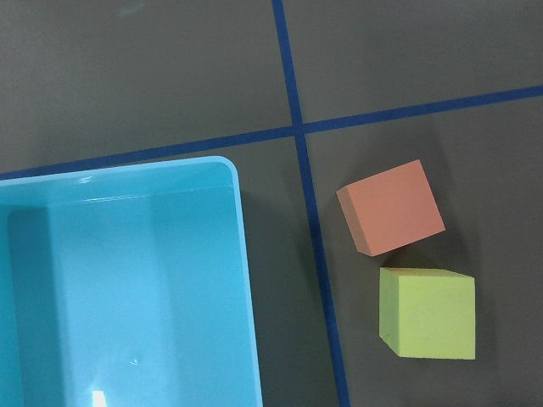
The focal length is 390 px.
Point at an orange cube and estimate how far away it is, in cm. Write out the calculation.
Pixel: (389, 207)
Edges: (348, 225), (432, 194)
Size in pixels = sqrt((432 - 348)^2 + (225 - 194)^2) = 90 px
True size ≈ 7.6 cm
Distance from the camera = focal length * true size / size in pixels = 390 * 7.6 / 90 = 32.9 cm
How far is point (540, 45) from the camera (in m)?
0.376
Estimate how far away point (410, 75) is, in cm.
37.7
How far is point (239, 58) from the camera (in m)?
0.380
